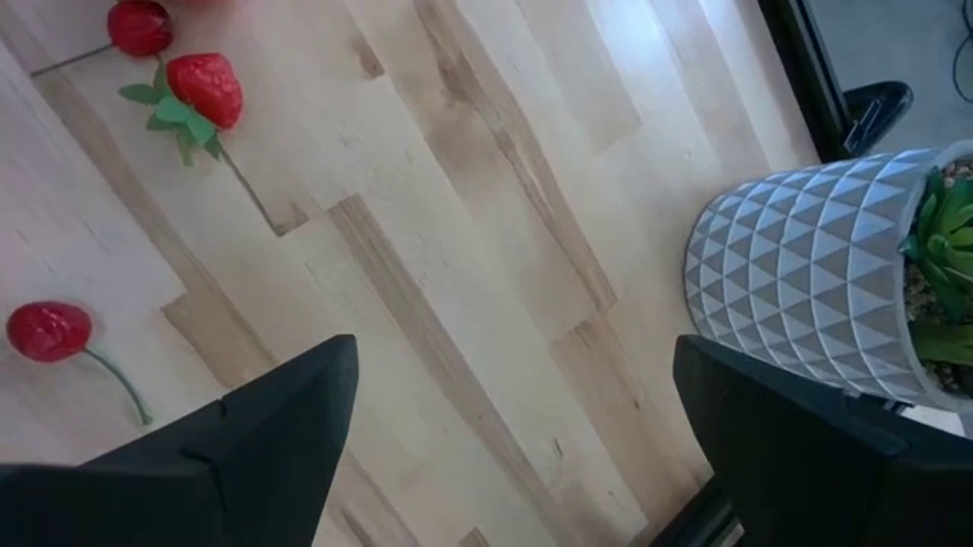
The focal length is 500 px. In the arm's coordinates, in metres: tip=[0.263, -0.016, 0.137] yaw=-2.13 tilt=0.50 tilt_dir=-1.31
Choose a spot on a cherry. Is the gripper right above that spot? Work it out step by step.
Cherry: at (49, 330)
Spot straight below the gripper: (402, 307)
Gap right in the picture ≈ -0.137 m
Gap up in the picture ≈ -0.003 m
Picture right, in the arm's axes = (cos(yaw), sin(yaw)) = (cos(-2.13), sin(-2.13)) = (-0.531, -0.848)
Picture up, in the arm's axes = (-sin(yaw), cos(yaw)) = (0.848, -0.531)
Move = gap right × picture right + gap up × picture up = -0.137 × (-0.531, -0.848) + (-0.003) × (0.848, -0.531) = (0.070, 0.118) m
Goal = tip + move = (0.263, -0.016) + (0.070, 0.118) = (0.333, 0.102) m
Length of the move = √(0.070² + 0.118²) = 0.137 m
Lined up (within 0.02 m)? 0.137 ≥ 0.02, so no
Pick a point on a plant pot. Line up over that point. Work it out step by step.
Plant pot: at (815, 274)
Spot straight below the gripper: (402, 307)
Gap right in the picture ≈ 0.185 m
Gap up in the picture ≈ 0.018 m
Picture right, in the arm's axes = (cos(yaw), sin(yaw)) = (cos(-2.13), sin(-2.13)) = (-0.531, -0.848)
Picture up, in the arm's axes = (-sin(yaw), cos(yaw)) = (0.848, -0.531)
Move = gap right × picture right + gap up × picture up = 0.185 × (-0.531, -0.848) + 0.018 × (0.848, -0.531) = (-0.083, -0.166) m
Goal = tip + move = (0.263, -0.016) + (-0.083, -0.166) = (0.180, -0.182) m
Length of the move = √((-0.083)² + (-0.166)²) = 0.186 m
Lined up before the move (within 0.02 m)? 0.186 ≥ 0.02, so no
